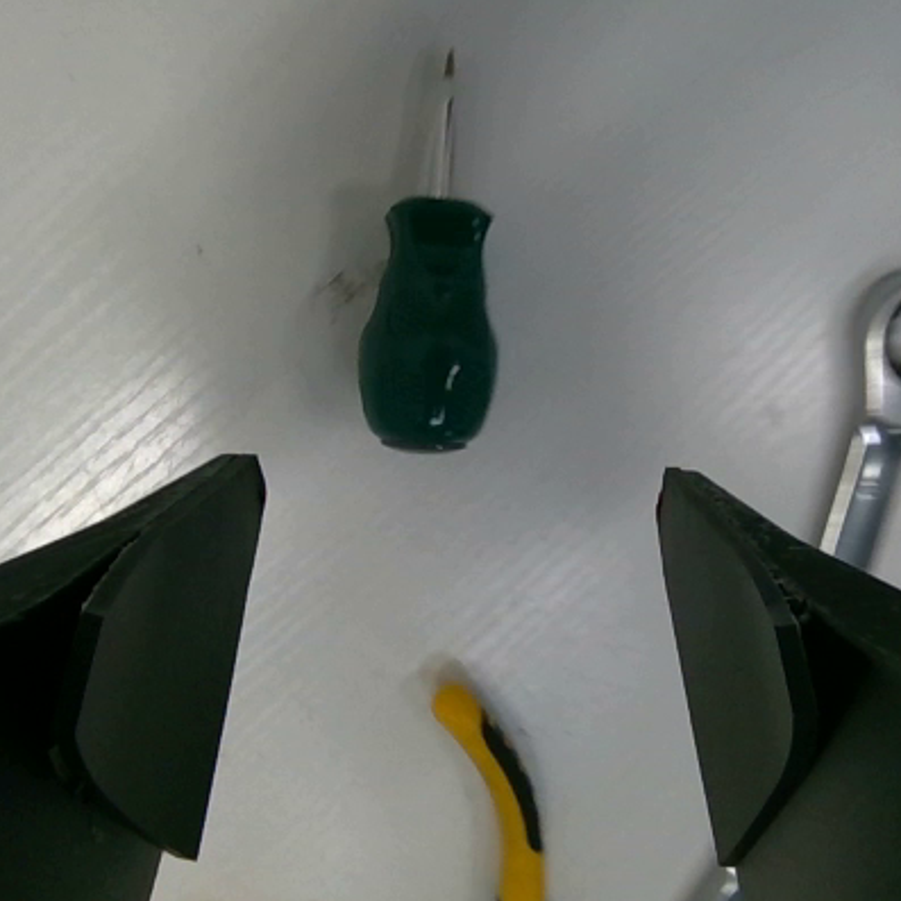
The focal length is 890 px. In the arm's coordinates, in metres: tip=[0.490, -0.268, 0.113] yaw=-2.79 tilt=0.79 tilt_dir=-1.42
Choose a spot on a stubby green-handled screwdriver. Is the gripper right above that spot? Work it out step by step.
Stubby green-handled screwdriver: at (427, 343)
Where the gripper would land: (413, 425)
Error right in the image ≈ 0.004 m
Error up in the image ≈ 0.020 m
Image right, in the arm's axes = (cos(yaw), sin(yaw)) = (cos(-2.79), sin(-2.79)) = (-0.939, -0.344)
Image up, in the arm's axes = (-sin(yaw), cos(yaw)) = (0.344, -0.939)
Move = error right × image right + error up × image up = 0.004 × (-0.939, -0.344) + 0.020 × (0.344, -0.939) = (0.003, -0.020) m
Goal = tip + move = (0.490, -0.268) + (0.003, -0.020) = (0.493, -0.288) m
Distance to move = √(0.003² + (-0.020)²) = 0.02022 m
Lined up (within 0.02 m)? 0.02022 ≥ 0.02, so no
